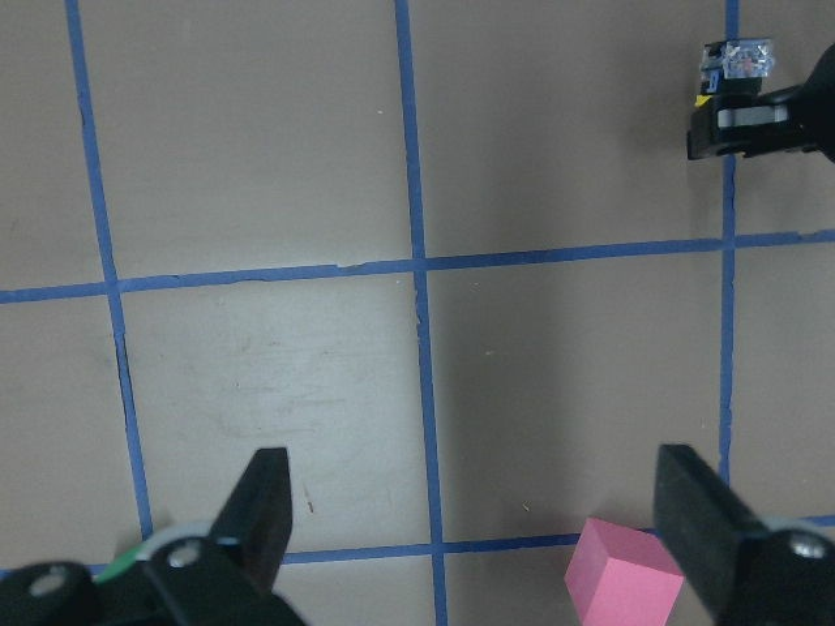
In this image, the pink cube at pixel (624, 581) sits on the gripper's right.
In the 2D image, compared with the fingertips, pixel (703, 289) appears higher.
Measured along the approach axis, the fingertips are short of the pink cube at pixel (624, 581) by 25.2 centimeters.
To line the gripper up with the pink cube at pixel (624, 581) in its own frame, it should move 12.7 centimeters right and 21.5 centimeters down.
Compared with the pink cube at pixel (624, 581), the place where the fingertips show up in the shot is higher.
